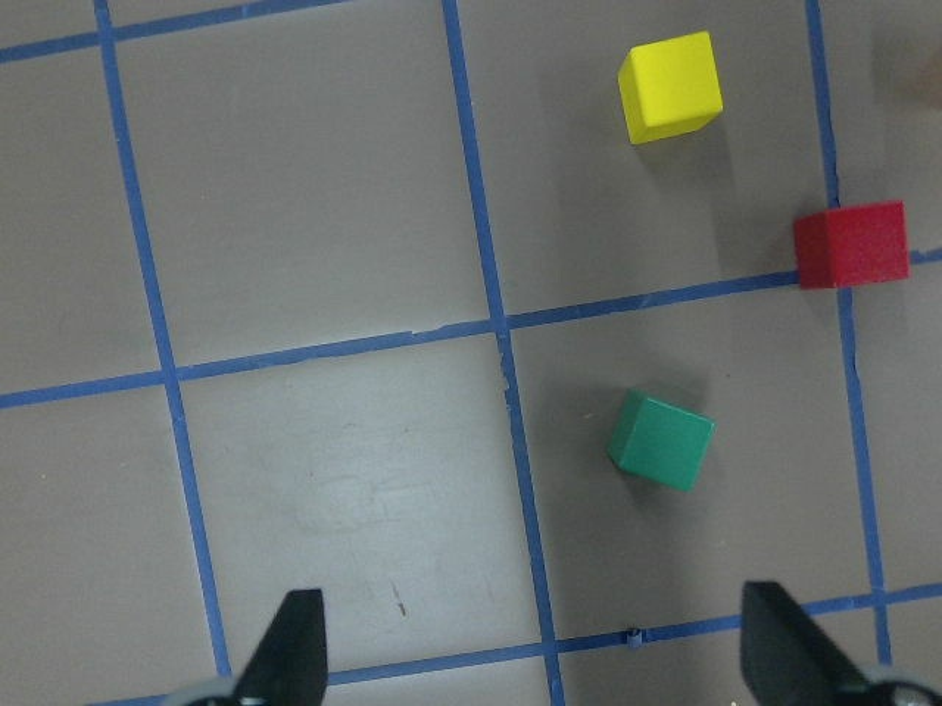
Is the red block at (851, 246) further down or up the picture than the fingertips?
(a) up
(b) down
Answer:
a
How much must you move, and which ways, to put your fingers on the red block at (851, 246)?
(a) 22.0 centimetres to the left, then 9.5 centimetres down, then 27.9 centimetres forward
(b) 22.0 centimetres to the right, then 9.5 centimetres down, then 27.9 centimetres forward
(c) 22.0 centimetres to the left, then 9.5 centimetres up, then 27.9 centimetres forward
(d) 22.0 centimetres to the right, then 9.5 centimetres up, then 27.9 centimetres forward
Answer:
d
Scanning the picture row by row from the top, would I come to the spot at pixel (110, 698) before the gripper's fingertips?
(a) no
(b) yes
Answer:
a
